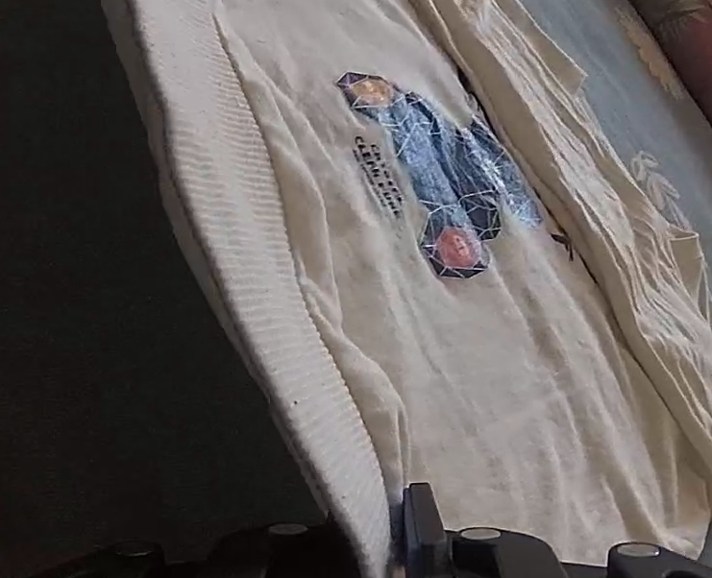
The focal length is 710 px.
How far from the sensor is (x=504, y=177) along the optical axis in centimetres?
36.3

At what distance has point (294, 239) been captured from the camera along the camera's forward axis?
0.772 ft

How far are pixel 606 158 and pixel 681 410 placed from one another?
0.20 metres

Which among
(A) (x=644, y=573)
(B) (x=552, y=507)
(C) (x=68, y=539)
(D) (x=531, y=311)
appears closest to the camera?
(A) (x=644, y=573)

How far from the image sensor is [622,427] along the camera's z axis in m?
0.32

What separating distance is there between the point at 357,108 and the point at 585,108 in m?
0.30

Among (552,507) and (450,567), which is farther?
(552,507)

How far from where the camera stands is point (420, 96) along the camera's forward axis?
1.095ft

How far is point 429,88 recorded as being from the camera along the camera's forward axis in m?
0.35

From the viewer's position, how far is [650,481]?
1.020ft

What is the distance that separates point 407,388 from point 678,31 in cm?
92.7

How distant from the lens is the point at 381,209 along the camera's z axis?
0.27 metres

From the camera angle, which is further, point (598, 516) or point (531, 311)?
point (531, 311)

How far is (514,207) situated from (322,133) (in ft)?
0.41

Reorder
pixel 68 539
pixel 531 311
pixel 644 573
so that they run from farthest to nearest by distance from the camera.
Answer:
pixel 531 311, pixel 68 539, pixel 644 573

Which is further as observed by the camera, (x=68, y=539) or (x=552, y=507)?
(x=552, y=507)

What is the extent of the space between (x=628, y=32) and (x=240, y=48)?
68.7 cm

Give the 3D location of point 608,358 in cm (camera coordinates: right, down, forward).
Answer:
(12.4, 3.3, 33.7)

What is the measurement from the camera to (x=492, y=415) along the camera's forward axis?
0.26 meters

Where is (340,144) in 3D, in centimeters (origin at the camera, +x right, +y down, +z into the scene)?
(-0.6, -5.6, 27.5)

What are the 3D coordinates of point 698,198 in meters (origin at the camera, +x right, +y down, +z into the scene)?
(0.321, -0.090, 0.620)

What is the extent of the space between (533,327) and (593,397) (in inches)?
1.71

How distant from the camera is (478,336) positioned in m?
0.28
